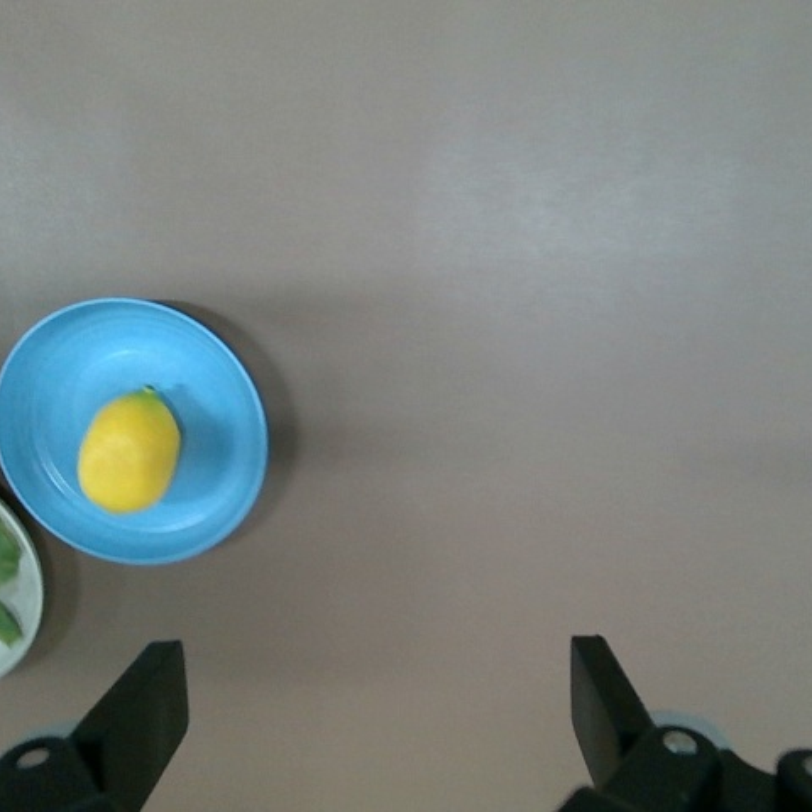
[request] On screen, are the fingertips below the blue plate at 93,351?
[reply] yep
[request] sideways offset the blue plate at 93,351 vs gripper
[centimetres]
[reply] left 22.6 cm
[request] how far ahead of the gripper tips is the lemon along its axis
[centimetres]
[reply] 27.1 cm
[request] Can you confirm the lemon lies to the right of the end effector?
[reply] nope
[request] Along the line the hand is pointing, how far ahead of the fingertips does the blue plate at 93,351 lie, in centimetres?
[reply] 32.1 cm
